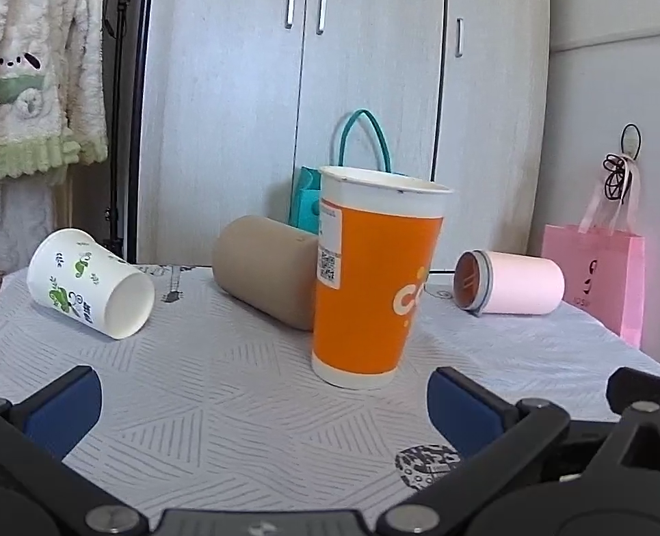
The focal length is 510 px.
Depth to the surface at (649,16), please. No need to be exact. 0.88 m
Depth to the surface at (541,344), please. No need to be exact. 0.44 m
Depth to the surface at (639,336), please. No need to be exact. 0.93 m
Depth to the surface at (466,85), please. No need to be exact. 1.19 m
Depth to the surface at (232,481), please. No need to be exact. 0.22 m
